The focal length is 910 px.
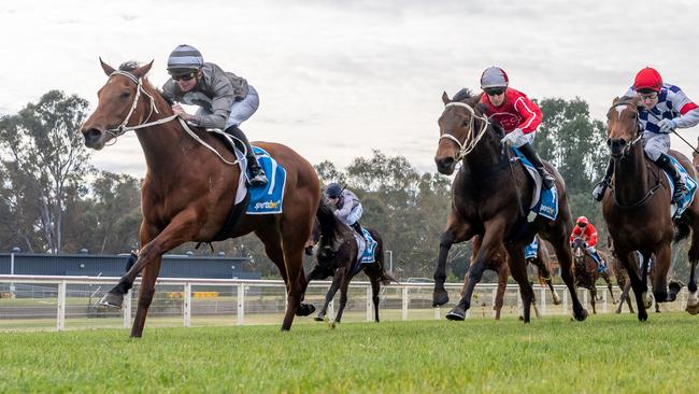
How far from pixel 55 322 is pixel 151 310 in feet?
7.82

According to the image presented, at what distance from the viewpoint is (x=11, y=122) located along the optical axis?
56.2 metres

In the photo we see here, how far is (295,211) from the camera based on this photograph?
9.25 metres

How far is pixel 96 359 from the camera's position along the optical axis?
17.1 feet

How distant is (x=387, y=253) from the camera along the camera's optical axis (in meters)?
60.5

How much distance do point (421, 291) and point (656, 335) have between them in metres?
16.0

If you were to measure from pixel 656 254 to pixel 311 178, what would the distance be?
12.8 ft

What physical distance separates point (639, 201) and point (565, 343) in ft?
13.4

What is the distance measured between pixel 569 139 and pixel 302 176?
69143mm

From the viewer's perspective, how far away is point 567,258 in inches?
445

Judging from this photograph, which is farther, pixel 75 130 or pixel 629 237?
pixel 75 130

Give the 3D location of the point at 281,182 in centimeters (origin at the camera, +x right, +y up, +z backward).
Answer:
(-67, 14, -887)

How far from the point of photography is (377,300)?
56.4 feet

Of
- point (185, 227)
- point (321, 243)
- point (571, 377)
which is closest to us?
point (571, 377)

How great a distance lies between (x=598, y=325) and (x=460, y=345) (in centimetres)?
390

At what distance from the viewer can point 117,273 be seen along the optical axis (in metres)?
46.2

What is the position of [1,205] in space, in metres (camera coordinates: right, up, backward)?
(-21.96, -0.51, -57.38)

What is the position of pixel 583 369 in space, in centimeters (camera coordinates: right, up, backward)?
(116, -86, -453)

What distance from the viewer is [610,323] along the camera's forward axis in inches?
413

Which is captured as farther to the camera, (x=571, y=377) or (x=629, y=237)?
(x=629, y=237)

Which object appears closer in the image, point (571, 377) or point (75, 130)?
point (571, 377)

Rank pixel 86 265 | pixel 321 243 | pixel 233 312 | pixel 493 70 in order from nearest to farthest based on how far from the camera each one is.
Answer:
pixel 493 70, pixel 321 243, pixel 233 312, pixel 86 265

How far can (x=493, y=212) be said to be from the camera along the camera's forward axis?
8812 mm
